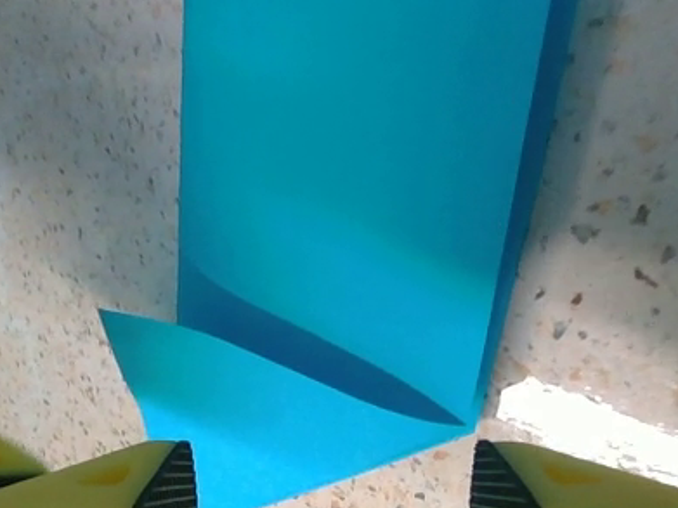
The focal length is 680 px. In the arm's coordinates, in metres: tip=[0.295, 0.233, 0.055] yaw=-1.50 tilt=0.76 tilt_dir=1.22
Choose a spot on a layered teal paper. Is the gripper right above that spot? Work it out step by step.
Layered teal paper: pixel (380, 14)
Going straight down, the gripper lands at: (494, 372)
Offset right in the image ~ -0.024 m
Offset up in the image ~ 0.067 m
Image right, in the arm's axes = (cos(yaw), sin(yaw)) = (cos(-1.50), sin(-1.50)) = (0.071, -0.997)
Image up, in the arm's axes = (-sin(yaw), cos(yaw)) = (0.997, 0.071)
Move = offset right * image right + offset up * image up = -0.024 * (0.071, -0.997) + 0.067 * (0.997, 0.071) = (0.065, 0.029) m
New position = tip + move = (0.295, 0.233) + (0.065, 0.029) = (0.360, 0.262) m
Distance to move = sqrt(0.065**2 + 0.029**2) = 0.071 m
Lined up (within 0.02 m)? 0.071 >= 0.02, so no
